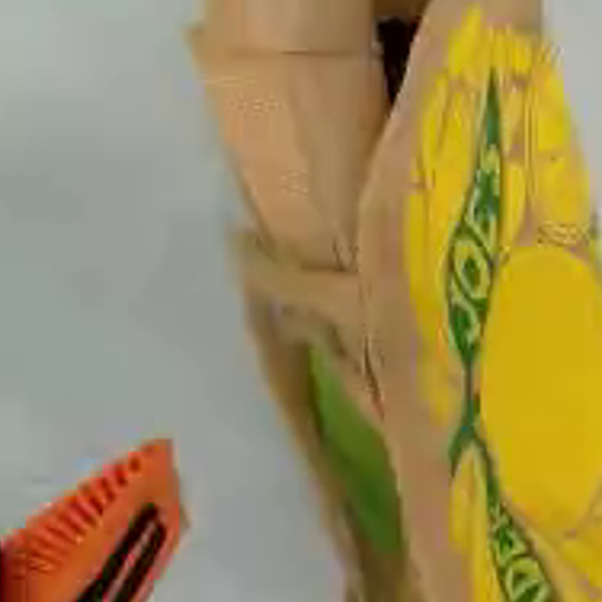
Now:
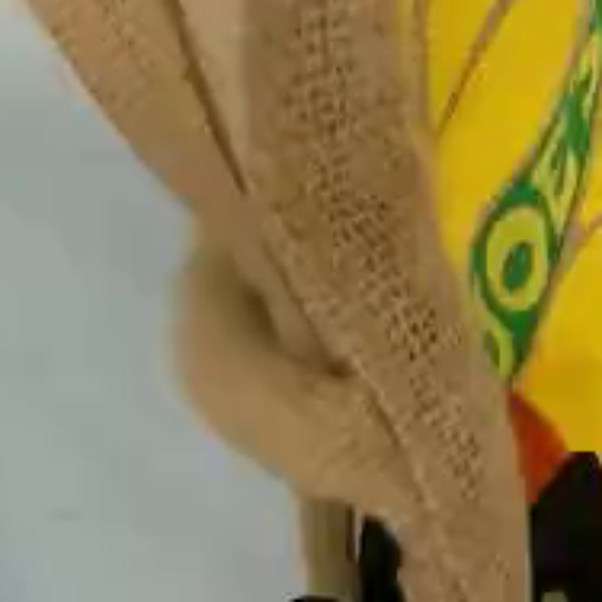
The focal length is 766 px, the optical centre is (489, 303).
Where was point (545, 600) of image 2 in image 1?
moved
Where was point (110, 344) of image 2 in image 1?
[78, 342]
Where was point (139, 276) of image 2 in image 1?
[103, 291]
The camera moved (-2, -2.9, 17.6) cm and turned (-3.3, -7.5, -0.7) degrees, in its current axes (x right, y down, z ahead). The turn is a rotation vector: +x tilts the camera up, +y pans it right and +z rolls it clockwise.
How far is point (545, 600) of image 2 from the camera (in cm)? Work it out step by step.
In image 1: it moved, so can't triangulate
Estimated depth ≈ 12.9 cm
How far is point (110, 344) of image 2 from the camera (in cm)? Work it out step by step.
In image 1: (78, 342)
Lens distortion: small
With the camera's turn undone = (78, 342) rotated by (3.3, 7.5, 0.7) degrees = (200, 293)
Shift in x = 200 − 110 = 90 px
Pixels from centre = 200 − 489 = -289 px
Depth = (focal length × move right − pixels from centre × move ahead) ÷ shift = (766 × (-2) − (-289) × 17.6) ÷ 90 = (-1532 − (-5086.4)) ÷ 90 = 3554.4 ÷ 90 = 39.5 cm
